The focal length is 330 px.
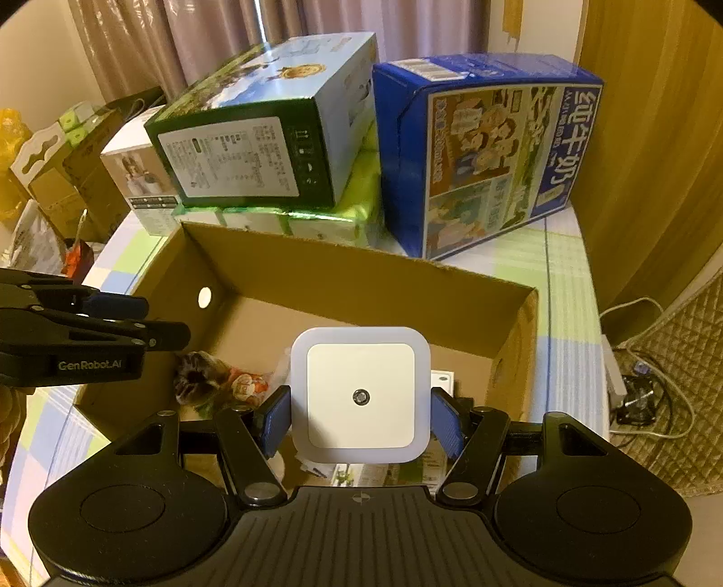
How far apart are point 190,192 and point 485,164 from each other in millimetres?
325

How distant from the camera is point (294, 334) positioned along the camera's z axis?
367 mm

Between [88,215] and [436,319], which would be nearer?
[436,319]

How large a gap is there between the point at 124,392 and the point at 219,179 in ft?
0.778

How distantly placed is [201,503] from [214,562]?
0.015 metres

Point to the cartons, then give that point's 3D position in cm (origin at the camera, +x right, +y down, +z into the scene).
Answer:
[253,149], at (-9.9, -15.0, 27.7)

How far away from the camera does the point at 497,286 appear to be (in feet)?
0.767

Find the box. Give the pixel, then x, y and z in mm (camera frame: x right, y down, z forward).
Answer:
[361, 280], at (1, -26, 286)

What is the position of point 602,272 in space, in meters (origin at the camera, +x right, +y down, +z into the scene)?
(0.523, -0.083, 0.590)

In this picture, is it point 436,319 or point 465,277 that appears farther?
point 436,319

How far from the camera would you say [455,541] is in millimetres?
44

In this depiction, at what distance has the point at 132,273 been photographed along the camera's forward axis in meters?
0.446

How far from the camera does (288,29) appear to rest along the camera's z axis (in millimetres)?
871

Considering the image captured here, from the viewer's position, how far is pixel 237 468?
6.4 cm

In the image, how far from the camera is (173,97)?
1.068m

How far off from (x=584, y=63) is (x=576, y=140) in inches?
4.83

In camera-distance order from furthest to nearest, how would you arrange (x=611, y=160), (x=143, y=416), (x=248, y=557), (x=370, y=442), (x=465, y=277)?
1. (x=611, y=160)
2. (x=143, y=416)
3. (x=465, y=277)
4. (x=370, y=442)
5. (x=248, y=557)

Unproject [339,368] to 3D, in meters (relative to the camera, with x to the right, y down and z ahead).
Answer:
(-0.008, 0.023, 0.135)

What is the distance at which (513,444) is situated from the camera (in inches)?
3.32
